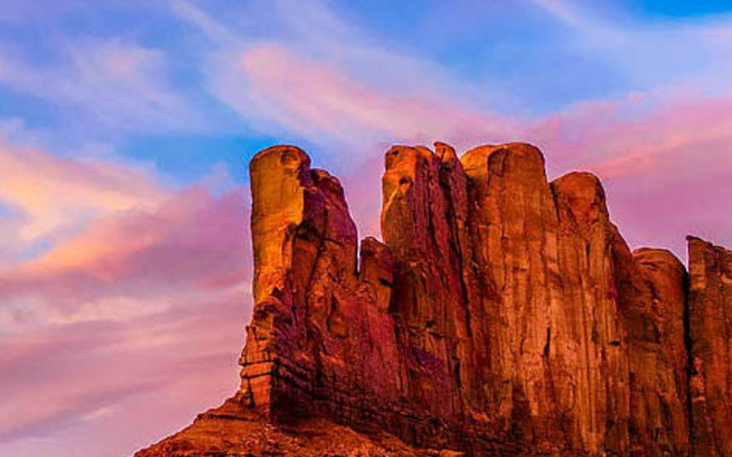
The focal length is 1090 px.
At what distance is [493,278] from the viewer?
7742cm

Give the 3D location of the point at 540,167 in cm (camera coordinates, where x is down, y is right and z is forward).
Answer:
(-434, 1249, 8235)

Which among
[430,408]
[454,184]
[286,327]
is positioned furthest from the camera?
[454,184]

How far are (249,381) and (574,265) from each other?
34042 millimetres

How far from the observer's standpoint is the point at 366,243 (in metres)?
66.5

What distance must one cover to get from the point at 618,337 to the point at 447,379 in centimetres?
1806

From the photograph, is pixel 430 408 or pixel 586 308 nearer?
pixel 430 408

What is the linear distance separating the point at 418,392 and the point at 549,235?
19.2 m

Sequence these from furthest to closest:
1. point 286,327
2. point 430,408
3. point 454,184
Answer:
point 454,184 > point 430,408 > point 286,327

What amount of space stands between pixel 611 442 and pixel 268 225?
30.7 m

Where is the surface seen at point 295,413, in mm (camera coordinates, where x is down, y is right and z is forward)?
(9335, -3523, 54427)

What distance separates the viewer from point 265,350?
53.8 meters

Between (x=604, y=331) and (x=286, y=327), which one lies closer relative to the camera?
(x=286, y=327)

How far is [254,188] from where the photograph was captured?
64.3m

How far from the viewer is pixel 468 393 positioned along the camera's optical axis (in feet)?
234

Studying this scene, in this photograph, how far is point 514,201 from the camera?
80343 mm

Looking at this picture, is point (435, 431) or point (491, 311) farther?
point (491, 311)

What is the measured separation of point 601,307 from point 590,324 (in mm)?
2291

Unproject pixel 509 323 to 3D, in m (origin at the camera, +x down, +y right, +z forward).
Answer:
(6.55, 9.63, 76.20)

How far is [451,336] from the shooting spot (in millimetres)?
71722

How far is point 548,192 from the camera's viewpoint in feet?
269

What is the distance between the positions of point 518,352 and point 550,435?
602 cm

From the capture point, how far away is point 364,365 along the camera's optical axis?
61.4 meters
